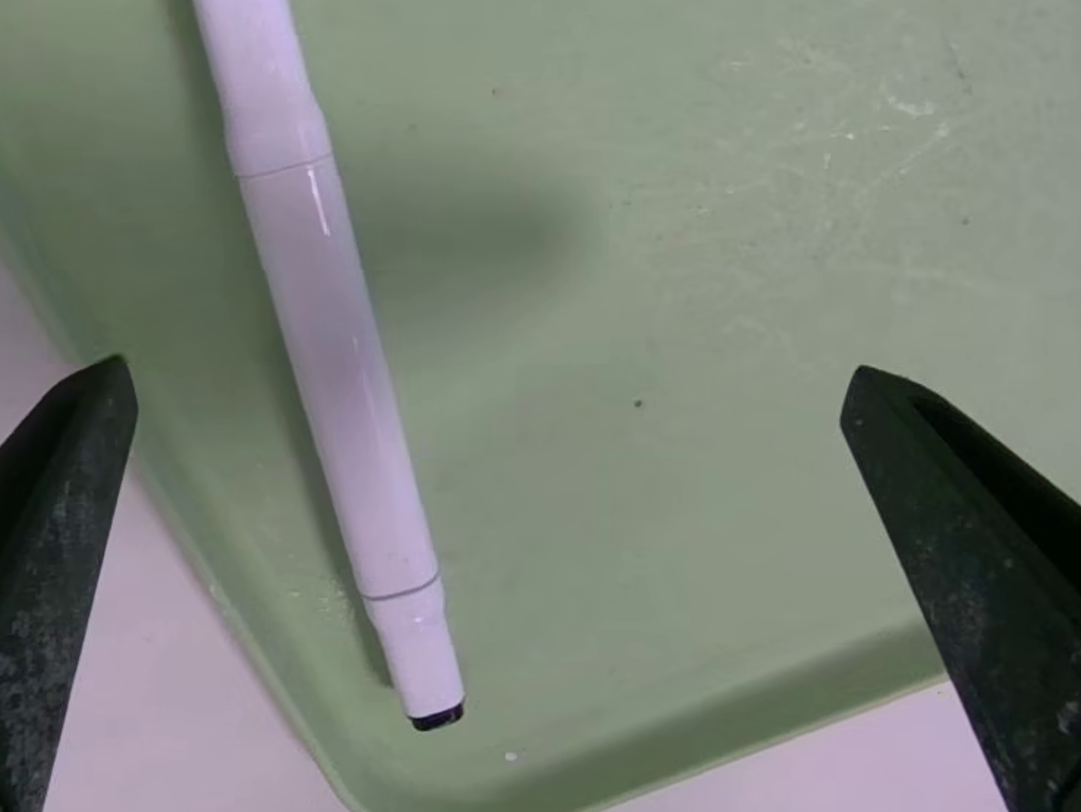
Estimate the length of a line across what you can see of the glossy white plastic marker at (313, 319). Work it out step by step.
True size ≈ 1.5 cm
Edges: (282, 328), (370, 305)
Apparent size = √((370 - 282)² + (328 - 305)²) = 91 px
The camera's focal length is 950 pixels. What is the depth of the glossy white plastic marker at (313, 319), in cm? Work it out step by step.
Distance = focal length · true size / apparent size = 950 · 1.5 / 91 = 15.7 cm
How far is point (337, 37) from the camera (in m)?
0.152
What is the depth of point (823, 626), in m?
0.211
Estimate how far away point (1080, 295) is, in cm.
18.4
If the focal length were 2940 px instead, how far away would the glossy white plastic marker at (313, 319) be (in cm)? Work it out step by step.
Distance = focal length · true size / apparent size = 2940 · 1.5 / 91 = 48.5 cm
